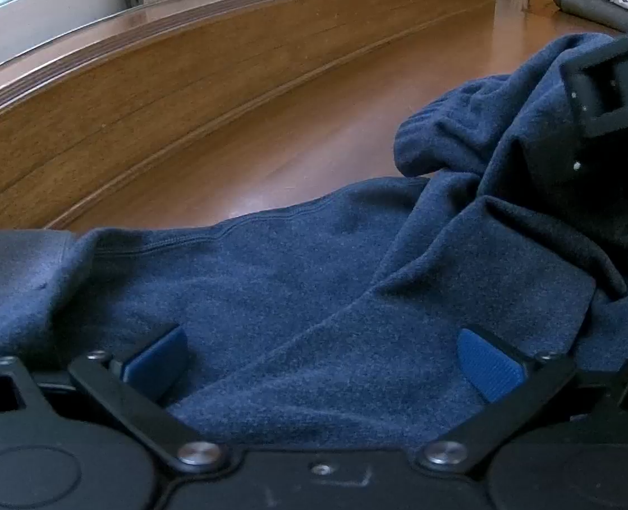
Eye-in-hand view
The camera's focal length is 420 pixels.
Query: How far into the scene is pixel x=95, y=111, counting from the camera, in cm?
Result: ~20.2 cm
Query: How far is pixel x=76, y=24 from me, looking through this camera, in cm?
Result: ~24.9 cm
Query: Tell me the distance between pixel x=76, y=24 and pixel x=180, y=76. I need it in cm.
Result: ~11.9 cm
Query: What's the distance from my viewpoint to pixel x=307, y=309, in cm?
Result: ~13.9 cm
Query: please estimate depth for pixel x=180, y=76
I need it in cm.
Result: ~24.2 cm
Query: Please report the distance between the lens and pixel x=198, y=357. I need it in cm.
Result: ~12.4 cm
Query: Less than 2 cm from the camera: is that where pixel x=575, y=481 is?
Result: no
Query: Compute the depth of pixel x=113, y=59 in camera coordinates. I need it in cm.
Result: ~20.1 cm
